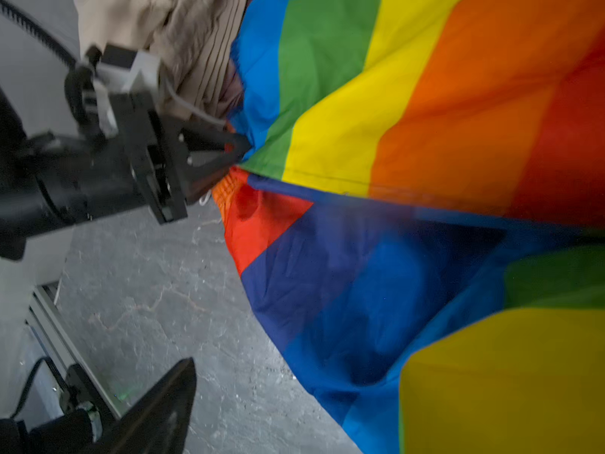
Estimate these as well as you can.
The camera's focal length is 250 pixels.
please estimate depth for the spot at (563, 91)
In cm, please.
11.3 centimetres.
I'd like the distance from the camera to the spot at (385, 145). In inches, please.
6.1 inches.
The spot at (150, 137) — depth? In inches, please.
7.2 inches.
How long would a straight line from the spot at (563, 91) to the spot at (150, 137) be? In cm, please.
23.7 centimetres.
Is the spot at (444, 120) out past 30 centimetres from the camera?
Nope.
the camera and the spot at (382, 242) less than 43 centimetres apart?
Yep.
